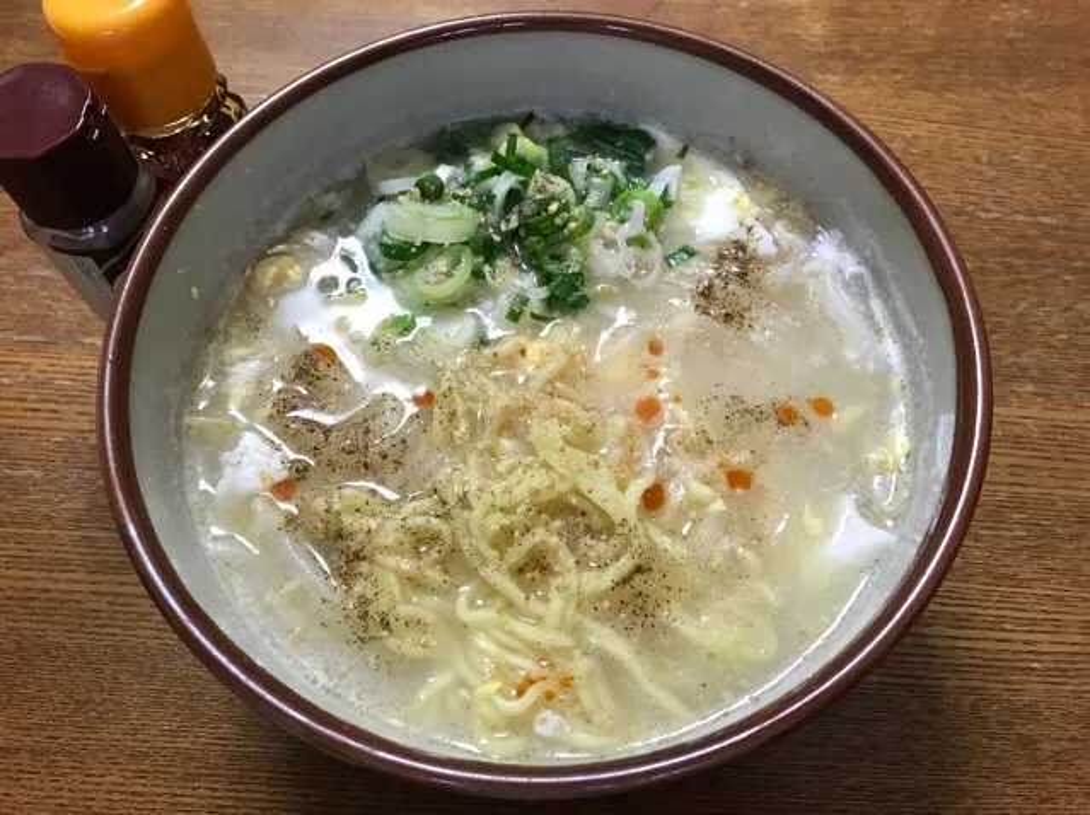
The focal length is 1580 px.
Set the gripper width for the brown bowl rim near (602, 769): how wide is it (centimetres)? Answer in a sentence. To fit around the brown bowl rim near (602, 769), the fingers should spread 16.8 cm.
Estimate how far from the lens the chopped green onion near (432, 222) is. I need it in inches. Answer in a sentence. The chopped green onion near (432, 222) lies at roughly 14.5 in from the camera.
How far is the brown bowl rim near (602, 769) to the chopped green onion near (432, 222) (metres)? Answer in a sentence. The brown bowl rim near (602, 769) and the chopped green onion near (432, 222) are 0.141 m apart.
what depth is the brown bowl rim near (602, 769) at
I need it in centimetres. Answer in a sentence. The distance from the camera to the brown bowl rim near (602, 769) is 28.4 cm.
